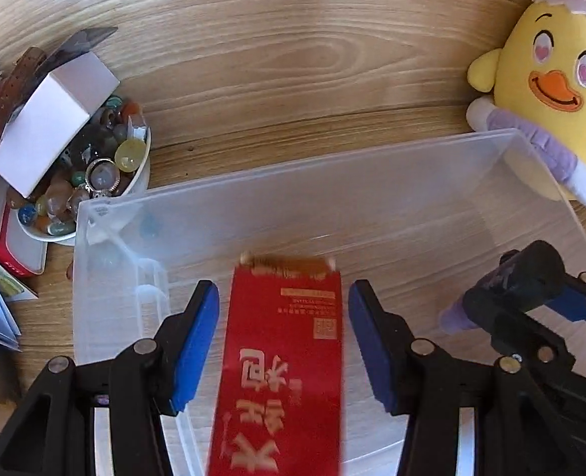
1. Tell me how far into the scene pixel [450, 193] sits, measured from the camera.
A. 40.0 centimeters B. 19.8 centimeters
B
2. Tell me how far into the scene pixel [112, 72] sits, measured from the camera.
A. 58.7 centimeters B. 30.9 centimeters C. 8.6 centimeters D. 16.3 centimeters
D
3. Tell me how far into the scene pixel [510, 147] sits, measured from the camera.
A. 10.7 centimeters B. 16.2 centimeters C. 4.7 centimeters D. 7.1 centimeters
B
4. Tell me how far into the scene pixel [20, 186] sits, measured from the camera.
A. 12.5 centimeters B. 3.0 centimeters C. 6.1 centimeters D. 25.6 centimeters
A
